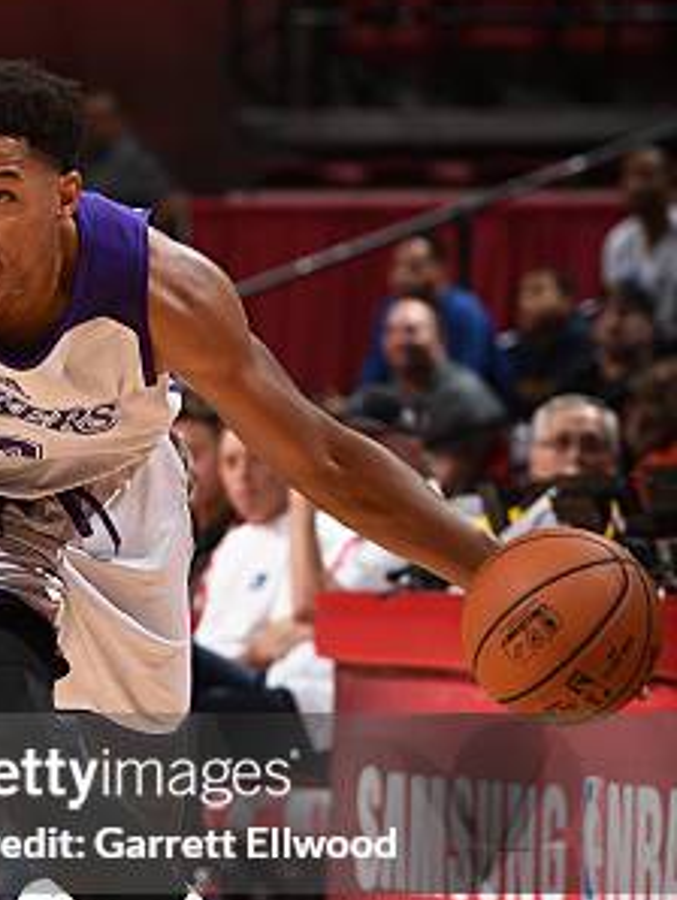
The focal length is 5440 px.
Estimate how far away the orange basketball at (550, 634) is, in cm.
758.0
